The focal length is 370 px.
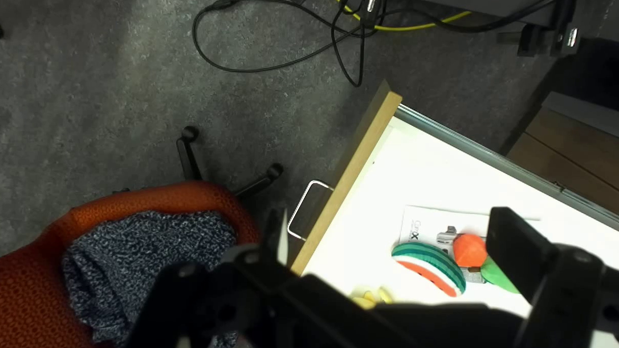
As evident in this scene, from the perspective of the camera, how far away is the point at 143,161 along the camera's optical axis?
59.68 inches

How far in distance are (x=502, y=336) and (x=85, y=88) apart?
167.7cm

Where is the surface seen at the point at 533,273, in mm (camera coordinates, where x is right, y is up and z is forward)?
(77, -34, 128)

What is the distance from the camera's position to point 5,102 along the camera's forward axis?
5.015ft

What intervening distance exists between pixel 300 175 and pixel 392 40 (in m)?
0.564

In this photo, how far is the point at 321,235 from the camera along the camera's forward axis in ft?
1.699

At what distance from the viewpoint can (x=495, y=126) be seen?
1.227 metres

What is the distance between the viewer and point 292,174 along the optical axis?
55.43 inches

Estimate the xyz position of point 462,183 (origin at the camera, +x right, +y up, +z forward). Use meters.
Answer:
(0.240, -0.015, 0.582)

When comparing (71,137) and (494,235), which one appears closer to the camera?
(494,235)

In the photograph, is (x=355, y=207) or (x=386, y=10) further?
(x=386, y=10)

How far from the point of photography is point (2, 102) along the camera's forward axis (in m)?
1.533

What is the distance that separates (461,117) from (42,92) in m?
1.584

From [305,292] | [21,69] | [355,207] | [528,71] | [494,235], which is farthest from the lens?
[21,69]

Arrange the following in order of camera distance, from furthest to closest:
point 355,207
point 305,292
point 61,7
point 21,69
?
point 21,69, point 61,7, point 355,207, point 305,292

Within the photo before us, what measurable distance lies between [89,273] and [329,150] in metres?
0.815

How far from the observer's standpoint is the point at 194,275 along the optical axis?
0.107m

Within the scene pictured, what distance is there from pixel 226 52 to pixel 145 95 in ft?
1.205

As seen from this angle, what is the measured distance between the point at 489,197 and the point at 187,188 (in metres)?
0.686

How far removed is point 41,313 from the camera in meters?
0.867

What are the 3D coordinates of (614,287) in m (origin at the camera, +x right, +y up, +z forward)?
(0.090, -0.034, 0.110)

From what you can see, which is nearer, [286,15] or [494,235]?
[494,235]

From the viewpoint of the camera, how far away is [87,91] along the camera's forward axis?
1450 mm
